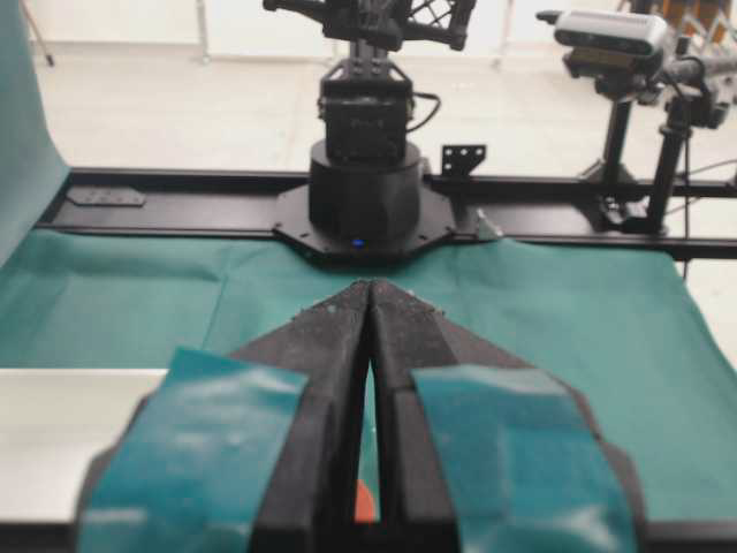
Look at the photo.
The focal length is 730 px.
Depth to pixel [70, 73], please. No need to be exact. Reply in plain English.
Somewhere near 13 feet.
Check: pixel [621, 394] nearer than 0.8 feet to camera? True or false?
False
Distance between pixel [735, 437] and pixel [654, 78] please
No need to be exact. Reply in plain English.
About 1 foot, straight-line.
how far is it pixel [492, 80] to pixel [185, 45]
No need to be exact. Reply in plain English.
I'd say 6 feet.
